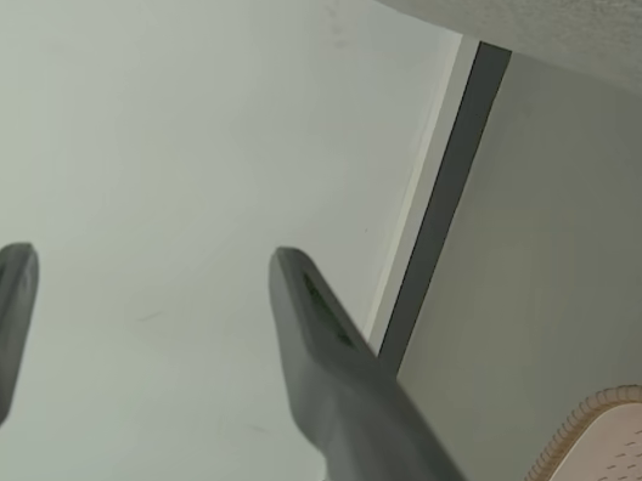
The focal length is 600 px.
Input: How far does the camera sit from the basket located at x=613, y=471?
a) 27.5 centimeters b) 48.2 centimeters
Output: b
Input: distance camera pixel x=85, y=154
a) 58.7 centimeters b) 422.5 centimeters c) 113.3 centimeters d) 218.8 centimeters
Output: a
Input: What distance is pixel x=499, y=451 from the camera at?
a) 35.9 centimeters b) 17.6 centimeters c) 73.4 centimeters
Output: c
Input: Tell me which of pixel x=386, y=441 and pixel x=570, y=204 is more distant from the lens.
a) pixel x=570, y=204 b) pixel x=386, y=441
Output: a
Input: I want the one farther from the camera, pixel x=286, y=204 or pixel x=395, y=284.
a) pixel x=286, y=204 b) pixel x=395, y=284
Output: b
